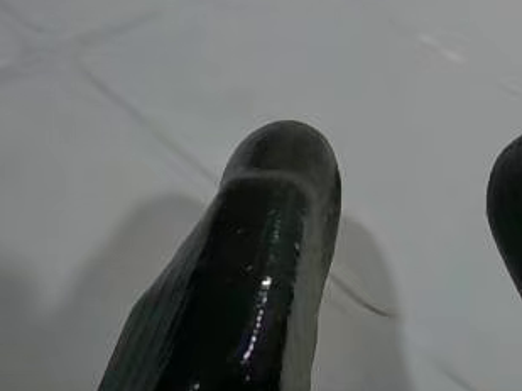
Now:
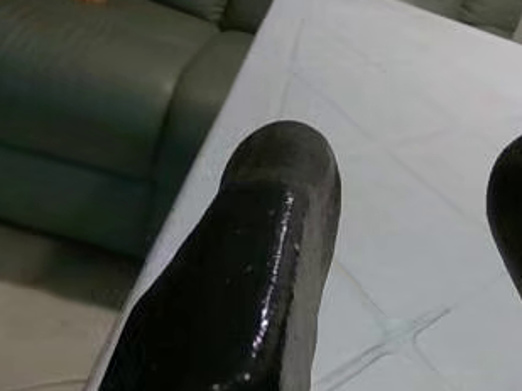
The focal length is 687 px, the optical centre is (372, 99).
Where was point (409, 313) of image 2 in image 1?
[83, 26]
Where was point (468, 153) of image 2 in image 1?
out of view
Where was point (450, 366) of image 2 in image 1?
[135, 83]
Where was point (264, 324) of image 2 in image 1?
on the gripper
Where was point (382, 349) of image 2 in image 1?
[12, 73]
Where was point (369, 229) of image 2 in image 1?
out of view
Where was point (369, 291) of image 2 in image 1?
[15, 4]
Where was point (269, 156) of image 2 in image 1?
on the gripper
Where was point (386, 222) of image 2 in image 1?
out of view
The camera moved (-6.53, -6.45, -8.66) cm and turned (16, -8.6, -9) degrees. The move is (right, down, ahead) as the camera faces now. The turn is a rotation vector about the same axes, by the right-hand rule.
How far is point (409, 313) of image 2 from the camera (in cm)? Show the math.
Same point in image 1: (83, 26)
Lens distortion: small
With the camera's turn undone = (83, 26) rotated by (-16, 8.6, 9) degrees = (197, 183)
Disparity in x = 197 - 409 = -212 px
Pixels from centre = 197 - 372 = -175 px
Depth = (focal length * move right - pixels from centre * move ahead) / disparity = (687 * (-6.53) - (-175) * (-8.66)) / (-212) = (-4486.11 - 1515.5) / (-212) = -6001.61 / (-212) = 28.3 cm
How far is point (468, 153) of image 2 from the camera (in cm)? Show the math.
Same point in image 1: out of view, so can't triangulate
Depth by eye ~ 47.7 cm
